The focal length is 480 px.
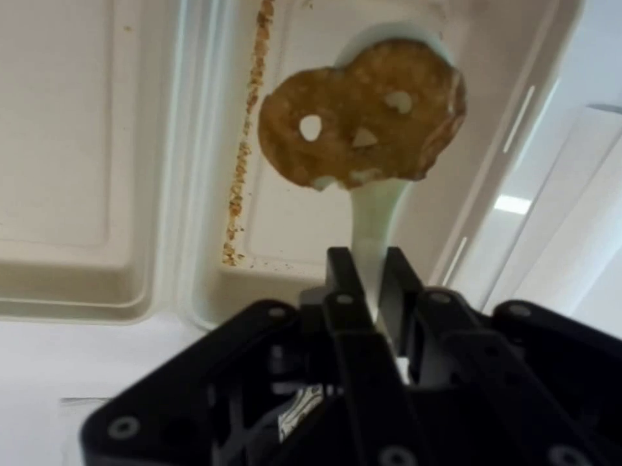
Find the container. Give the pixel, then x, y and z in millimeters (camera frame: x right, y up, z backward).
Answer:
(26, 129), at (-146, 53, -235)

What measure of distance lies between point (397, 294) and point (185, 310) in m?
0.173

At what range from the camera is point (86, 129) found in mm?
241

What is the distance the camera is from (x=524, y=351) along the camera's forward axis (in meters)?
0.117

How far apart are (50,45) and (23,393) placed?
0.813 feet

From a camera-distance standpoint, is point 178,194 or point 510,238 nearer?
point 178,194

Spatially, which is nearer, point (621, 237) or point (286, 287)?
point (286, 287)

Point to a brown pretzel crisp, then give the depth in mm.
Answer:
(343, 113), 139 mm

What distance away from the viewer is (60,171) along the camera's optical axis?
0.818 ft

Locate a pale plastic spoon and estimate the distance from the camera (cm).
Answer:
[373,214], 16.0 cm

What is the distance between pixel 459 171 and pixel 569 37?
82 mm

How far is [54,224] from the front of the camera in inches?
10.40

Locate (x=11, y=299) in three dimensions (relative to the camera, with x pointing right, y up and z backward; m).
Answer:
(-0.170, -0.038, -0.259)

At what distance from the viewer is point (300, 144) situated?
5.61 inches

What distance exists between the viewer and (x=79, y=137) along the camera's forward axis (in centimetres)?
24.2

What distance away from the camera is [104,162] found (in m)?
0.252

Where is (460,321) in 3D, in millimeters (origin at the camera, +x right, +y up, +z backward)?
(36, -21, -118)

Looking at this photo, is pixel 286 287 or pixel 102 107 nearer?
pixel 102 107

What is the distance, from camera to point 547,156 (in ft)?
1.058

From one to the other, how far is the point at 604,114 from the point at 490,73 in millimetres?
99
